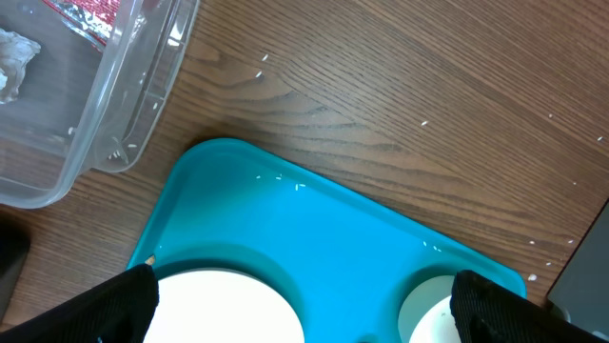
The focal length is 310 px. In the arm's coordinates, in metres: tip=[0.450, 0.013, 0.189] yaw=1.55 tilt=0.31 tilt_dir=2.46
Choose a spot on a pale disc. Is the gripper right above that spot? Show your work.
Pale disc: at (221, 308)
Going straight down, the gripper lands at: (264, 165)
Offset right in the image ≈ -0.043 m
Offset up in the image ≈ -0.136 m
Image right, in the arm's axes = (cos(yaw), sin(yaw)) = (cos(1.55), sin(1.55)) = (0.021, 1.000)
Image up, in the arm's axes = (-sin(yaw), cos(yaw)) = (-1.000, 0.021)
Move = offset right · image right + offset up · image up = -0.043 · (0.021, 1.000) + (-0.136) · (-1.000, 0.021) = (0.135, -0.046) m
Goal = tip + move = (0.450, 0.013) + (0.135, -0.046) = (0.585, -0.033) m
Distance to move = √(0.135² + (-0.046)²) = 0.143 m
Lined up (within 0.02 m)? 0.143 ≥ 0.02, so no
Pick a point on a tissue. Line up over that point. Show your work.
Tissue: at (20, 49)
Going straight down, the gripper lands at: (264, 165)
Offset right in the image ≈ -0.173 m
Offset up in the image ≈ 0.089 m
Image right, in the arm's axes = (cos(yaw), sin(yaw)) = (cos(1.55), sin(1.55)) = (0.021, 1.000)
Image up, in the arm's axes = (-sin(yaw), cos(yaw)) = (-1.000, 0.021)
Move = offset right · image right + offset up · image up = -0.173 · (0.021, 1.000) + 0.089 · (-1.000, 0.021) = (-0.093, -0.171) m
Goal = tip + move = (0.450, 0.013) + (-0.093, -0.171) = (0.357, -0.158) m
Distance to move = √((-0.093)² + (-0.171)²) = 0.195 m
Already lined up (within 0.02 m)? 0.195 ≥ 0.02, so no
